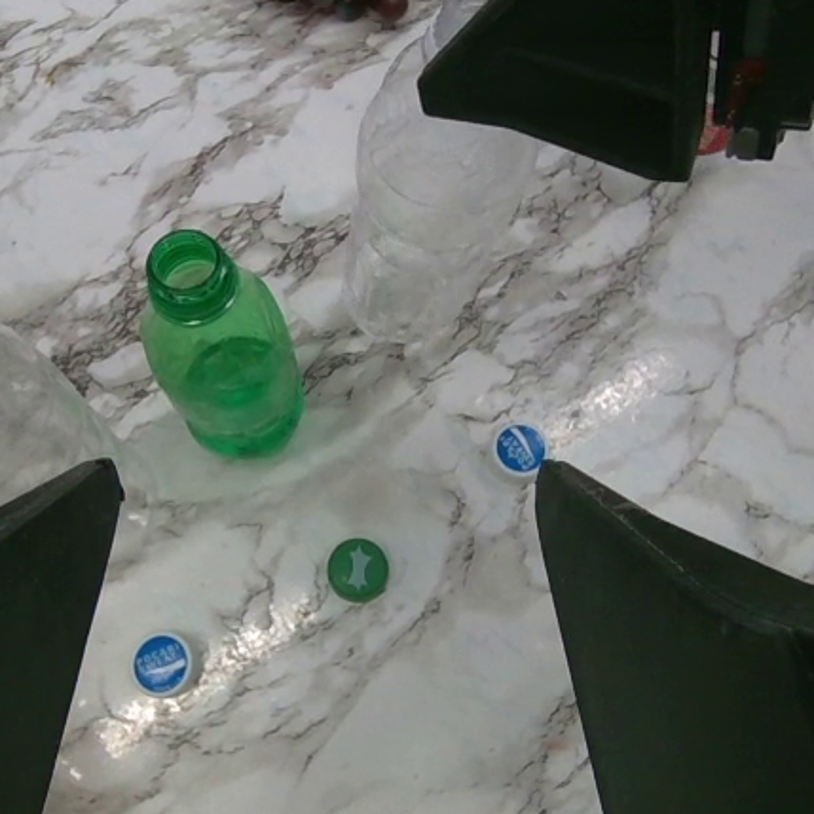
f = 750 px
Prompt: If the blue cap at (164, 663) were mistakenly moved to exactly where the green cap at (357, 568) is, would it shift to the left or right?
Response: right

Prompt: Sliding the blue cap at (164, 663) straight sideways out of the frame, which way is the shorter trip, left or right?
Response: left

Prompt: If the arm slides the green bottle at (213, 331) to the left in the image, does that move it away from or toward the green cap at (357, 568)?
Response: away from

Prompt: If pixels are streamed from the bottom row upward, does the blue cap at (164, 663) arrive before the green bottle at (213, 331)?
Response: yes

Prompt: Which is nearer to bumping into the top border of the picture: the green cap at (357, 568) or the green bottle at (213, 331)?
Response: the green bottle

